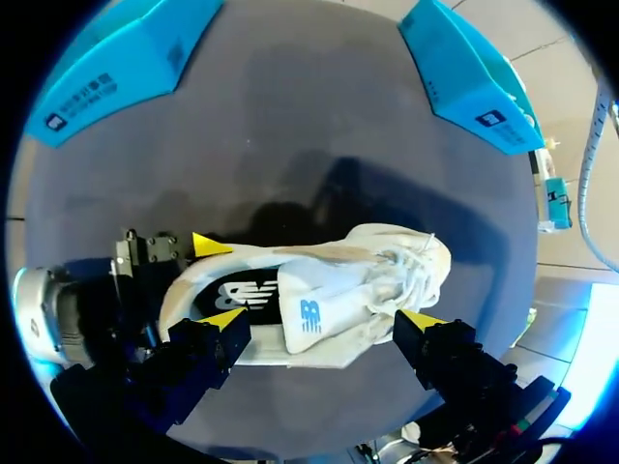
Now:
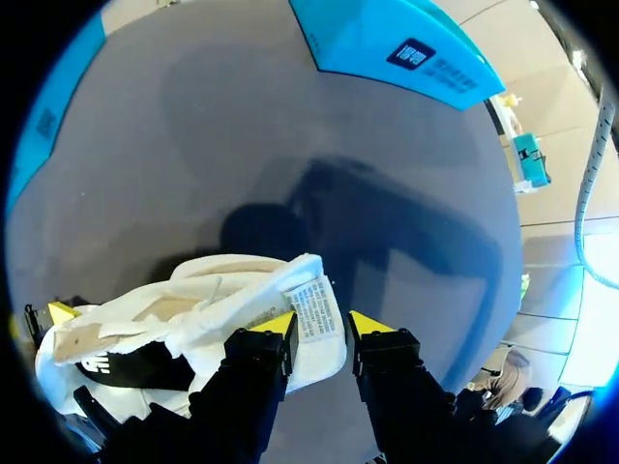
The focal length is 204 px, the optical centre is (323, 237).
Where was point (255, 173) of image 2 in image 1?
[405, 178]
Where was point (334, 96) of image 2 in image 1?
[442, 136]
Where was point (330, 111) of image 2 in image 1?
[440, 148]
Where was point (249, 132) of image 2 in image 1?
[401, 149]
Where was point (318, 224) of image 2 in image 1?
[431, 219]
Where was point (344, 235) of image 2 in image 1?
[441, 229]
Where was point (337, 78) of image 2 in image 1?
[443, 122]
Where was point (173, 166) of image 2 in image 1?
[354, 154]
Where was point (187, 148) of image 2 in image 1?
[364, 144]
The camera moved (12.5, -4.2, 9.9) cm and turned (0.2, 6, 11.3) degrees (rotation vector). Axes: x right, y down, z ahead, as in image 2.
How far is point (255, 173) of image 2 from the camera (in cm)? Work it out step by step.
Same point in image 1: (405, 178)
Lens distortion: too large to triangulate
Depth: about 16.4 cm
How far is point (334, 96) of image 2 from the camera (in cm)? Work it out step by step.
Same point in image 1: (442, 136)
Lens distortion: too large to triangulate
Depth: about 19.7 cm
